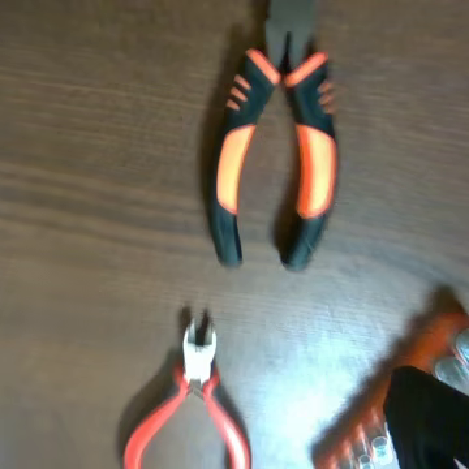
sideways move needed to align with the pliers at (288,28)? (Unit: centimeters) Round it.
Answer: Right by 4 cm
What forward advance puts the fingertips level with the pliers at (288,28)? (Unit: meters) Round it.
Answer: 0.11 m
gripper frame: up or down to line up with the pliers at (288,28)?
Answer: Up
